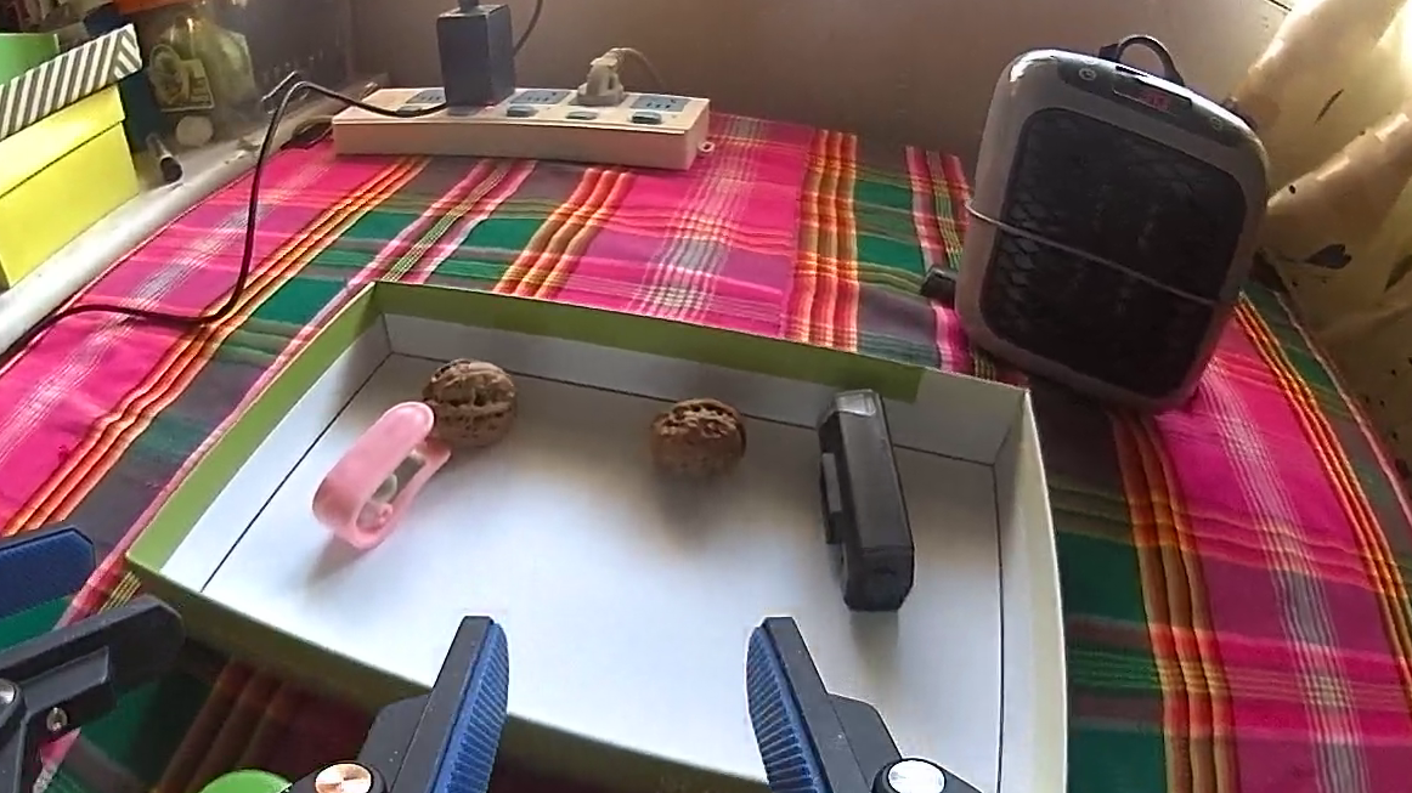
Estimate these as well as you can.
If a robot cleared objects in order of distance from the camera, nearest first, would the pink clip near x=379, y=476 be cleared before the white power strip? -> yes
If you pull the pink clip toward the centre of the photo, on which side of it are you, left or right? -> right
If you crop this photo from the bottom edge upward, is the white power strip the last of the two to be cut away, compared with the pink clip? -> yes
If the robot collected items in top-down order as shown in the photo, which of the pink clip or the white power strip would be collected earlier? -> the white power strip
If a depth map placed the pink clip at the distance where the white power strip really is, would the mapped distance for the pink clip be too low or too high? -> too high
